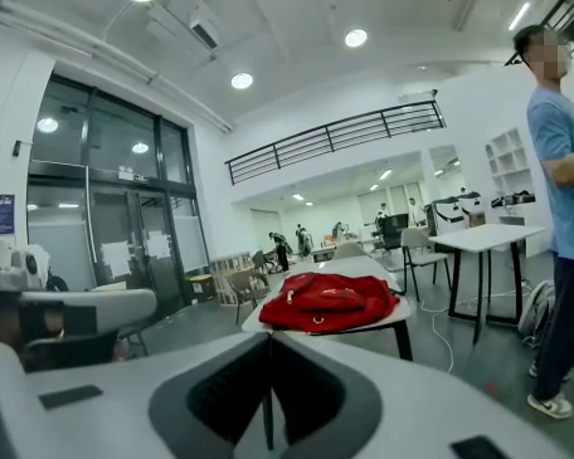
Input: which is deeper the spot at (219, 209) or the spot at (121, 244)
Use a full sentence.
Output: Looking at the spot at (219, 209) and the spot at (121, 244), the one further back is the spot at (219, 209).
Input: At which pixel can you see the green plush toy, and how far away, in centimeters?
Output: I can't tell, because I don't see any green plush toy.
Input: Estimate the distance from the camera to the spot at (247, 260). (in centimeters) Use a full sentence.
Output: The camera is separated from the spot at (247, 260) by 345cm.
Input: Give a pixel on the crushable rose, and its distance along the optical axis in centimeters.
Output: I can't tell, because I don't see any crushable rose.
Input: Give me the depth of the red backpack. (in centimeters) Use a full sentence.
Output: The camera sees the red backpack at a depth of 62cm.
